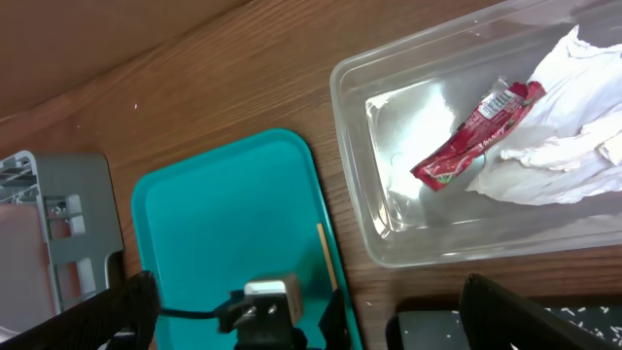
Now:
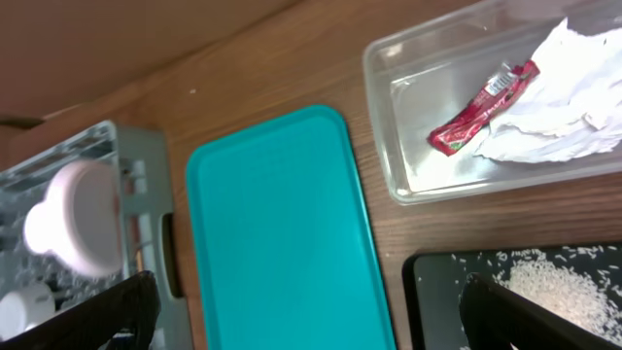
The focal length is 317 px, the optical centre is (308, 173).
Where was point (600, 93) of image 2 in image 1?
[618, 121]
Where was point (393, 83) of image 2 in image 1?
[368, 101]
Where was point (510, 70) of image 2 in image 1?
[508, 87]
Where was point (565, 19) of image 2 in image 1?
[575, 28]
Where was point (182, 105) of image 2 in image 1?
[124, 122]
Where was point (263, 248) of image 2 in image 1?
[227, 293]
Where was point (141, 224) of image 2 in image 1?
[81, 271]
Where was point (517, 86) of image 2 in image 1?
[519, 113]
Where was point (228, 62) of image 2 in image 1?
[175, 71]
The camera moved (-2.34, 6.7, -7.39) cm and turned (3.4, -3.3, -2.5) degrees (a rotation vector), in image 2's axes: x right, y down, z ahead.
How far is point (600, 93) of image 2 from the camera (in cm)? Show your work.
Same point in image 1: (618, 121)
Lens distortion: small
Corrected for the turn = (618, 121) rotated by (-3.4, 3.3, 2.5) degrees = (655, 152)
Disparity in y = 152 - 93 = 59 px
Pixels from centre = 152 - 173 = -21 px
Depth = (focal length * move down - pixels from centre * move ahead) / disparity = (317 * 6.7 - (-21) * (-7.39)) / 59 = (2123.9 - 155.19) / 59 = 1968.71 / 59 = 33.4 cm
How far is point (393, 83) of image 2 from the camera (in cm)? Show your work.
Same point in image 1: (368, 101)
Lens distortion: small
Corrected for the turn = (368, 101) rotated by (-3.4, 3.3, 2.5) degrees = (389, 123)
Disparity in y = 123 - 83 = 40 px
Pixels from centre = 123 - 173 = -50 px
Depth = (focal length * move down - pixels from centre * move ahead) / disparity = (317 * 6.7 - (-50) * (-7.39)) / 40 = (2123.9 - 369.5) / 40 = 1754.4 / 40 = 43.9 cm
